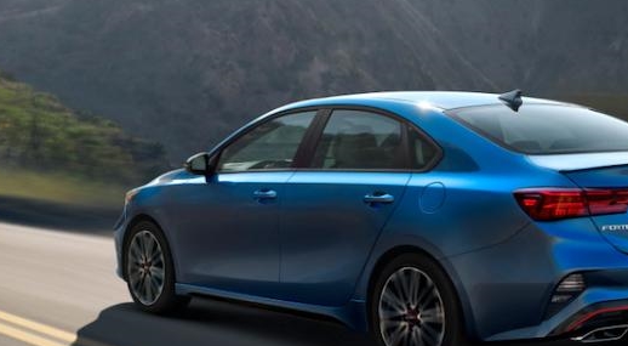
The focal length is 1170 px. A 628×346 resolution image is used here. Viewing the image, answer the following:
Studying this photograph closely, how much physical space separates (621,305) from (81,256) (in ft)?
21.6

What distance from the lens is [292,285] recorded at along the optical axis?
665cm

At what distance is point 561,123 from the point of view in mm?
6314

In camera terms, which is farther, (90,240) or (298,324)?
(90,240)

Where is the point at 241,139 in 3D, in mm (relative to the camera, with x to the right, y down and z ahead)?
(-462, -217, 7479)

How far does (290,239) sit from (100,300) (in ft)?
7.62

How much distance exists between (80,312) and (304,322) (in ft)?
5.10

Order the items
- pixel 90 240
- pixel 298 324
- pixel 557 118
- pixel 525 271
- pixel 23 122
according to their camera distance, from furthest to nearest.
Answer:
pixel 23 122
pixel 90 240
pixel 298 324
pixel 557 118
pixel 525 271

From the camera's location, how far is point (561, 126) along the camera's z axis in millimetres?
6254

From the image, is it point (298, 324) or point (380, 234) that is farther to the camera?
point (298, 324)

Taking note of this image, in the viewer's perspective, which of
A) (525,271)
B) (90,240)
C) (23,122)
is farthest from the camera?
(23,122)

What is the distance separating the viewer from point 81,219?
1458cm

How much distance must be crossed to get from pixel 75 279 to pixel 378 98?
12.4 feet

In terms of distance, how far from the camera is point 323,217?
6.45 m

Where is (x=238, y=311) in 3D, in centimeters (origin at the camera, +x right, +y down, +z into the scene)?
(-52, 96, 807)

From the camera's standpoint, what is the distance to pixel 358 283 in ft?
20.3

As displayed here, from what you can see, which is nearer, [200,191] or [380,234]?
[380,234]

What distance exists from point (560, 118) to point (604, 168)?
3.09ft

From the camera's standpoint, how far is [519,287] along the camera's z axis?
539 cm

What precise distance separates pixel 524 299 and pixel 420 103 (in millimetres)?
1441

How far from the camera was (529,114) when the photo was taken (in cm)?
642

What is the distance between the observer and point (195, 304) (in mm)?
8287

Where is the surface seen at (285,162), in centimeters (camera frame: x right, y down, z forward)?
(-17, -7, 703)
